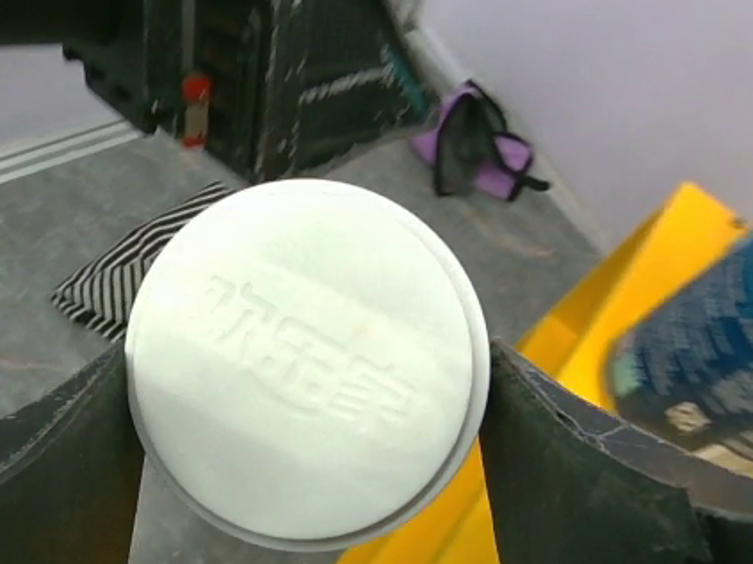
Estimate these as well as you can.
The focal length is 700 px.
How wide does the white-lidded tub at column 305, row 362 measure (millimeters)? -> 65 millimeters
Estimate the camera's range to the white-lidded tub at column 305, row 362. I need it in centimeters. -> 12.0 centimeters
